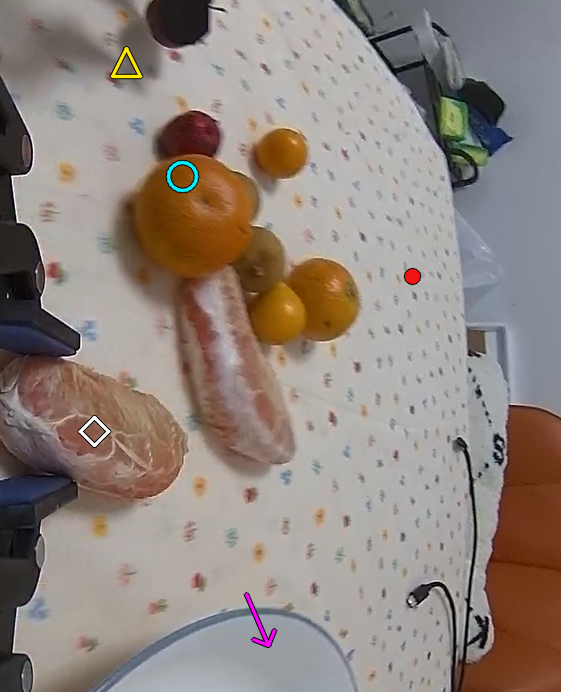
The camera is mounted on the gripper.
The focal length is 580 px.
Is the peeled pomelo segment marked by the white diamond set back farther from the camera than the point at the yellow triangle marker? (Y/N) N
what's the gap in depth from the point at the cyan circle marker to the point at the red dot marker approx. 25.2 centimetres
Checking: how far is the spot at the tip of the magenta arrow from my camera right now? approx. 19.2 centimetres
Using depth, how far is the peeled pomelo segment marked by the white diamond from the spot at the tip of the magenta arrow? approx. 11.6 centimetres
